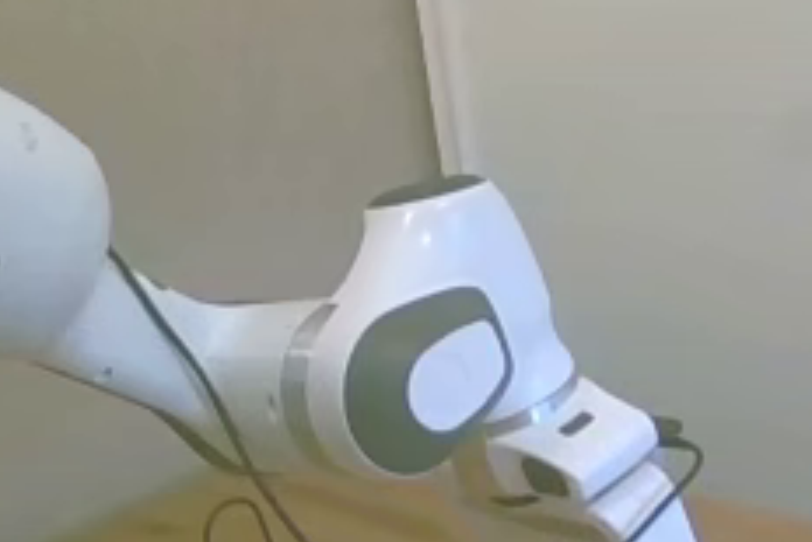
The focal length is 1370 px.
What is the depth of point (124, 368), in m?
0.687
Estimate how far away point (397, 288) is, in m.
0.699
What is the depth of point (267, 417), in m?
0.706
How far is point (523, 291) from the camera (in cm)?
75.0
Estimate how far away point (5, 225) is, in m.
0.514
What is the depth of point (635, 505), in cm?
73.7
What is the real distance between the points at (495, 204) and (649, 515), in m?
0.188
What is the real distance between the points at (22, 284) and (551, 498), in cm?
33.3
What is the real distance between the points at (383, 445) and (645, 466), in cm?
16.0
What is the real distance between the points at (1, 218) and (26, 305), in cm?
3.8
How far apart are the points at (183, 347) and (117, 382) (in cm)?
4.3
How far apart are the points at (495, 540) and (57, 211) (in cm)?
40.7
